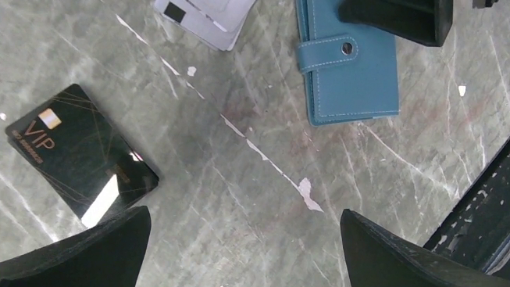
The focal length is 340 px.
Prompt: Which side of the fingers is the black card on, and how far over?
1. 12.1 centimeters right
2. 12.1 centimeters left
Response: 2. 12.1 centimeters left

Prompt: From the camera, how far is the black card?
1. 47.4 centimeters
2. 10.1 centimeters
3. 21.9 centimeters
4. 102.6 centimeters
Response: 3. 21.9 centimeters

